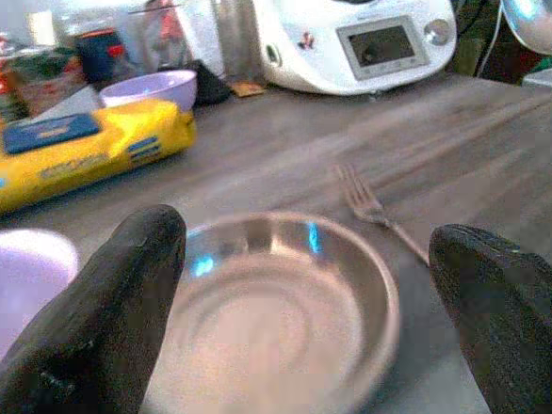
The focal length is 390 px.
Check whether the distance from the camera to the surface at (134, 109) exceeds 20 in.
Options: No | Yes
No

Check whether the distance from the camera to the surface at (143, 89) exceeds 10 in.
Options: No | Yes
Yes

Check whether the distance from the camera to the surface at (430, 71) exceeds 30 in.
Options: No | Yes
No

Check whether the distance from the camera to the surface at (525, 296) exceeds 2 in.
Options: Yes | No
Yes

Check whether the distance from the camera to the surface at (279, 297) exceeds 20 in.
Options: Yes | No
No

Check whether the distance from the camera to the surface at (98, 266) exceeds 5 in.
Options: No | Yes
No

